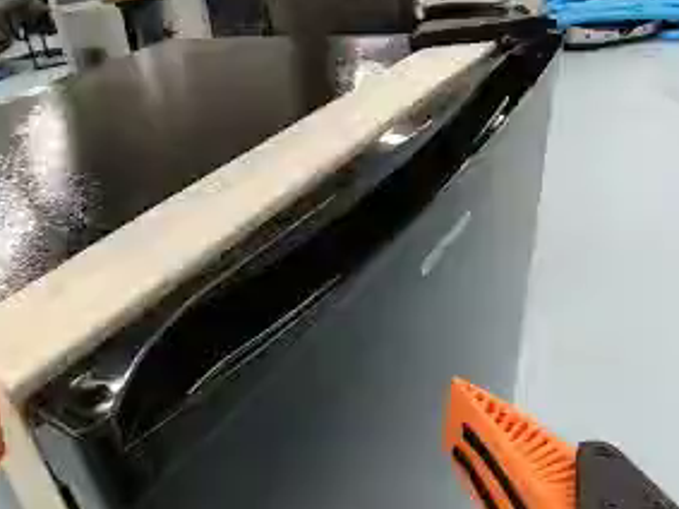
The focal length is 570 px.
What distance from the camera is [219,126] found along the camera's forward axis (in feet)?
1.155

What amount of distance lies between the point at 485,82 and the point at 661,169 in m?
2.002

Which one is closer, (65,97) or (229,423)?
(229,423)

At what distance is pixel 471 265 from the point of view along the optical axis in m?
0.397

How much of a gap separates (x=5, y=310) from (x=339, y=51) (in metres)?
0.382

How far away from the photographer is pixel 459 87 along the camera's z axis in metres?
0.392

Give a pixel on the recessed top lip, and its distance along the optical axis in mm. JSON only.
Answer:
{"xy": [241, 325], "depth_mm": 203}

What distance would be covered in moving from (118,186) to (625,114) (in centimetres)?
272.5

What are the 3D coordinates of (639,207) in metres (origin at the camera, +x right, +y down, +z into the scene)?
(0.875, -0.137, 1.934)

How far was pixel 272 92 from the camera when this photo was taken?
0.409 m

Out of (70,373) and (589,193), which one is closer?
(70,373)

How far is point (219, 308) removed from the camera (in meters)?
0.200

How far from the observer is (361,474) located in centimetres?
31.0

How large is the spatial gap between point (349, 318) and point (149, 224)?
97mm

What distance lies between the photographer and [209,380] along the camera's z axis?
0.599 ft

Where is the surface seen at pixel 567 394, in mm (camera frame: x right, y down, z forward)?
(446, 285, 1260)

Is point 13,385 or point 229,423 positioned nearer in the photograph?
point 13,385

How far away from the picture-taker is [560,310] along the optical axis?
4.926 ft
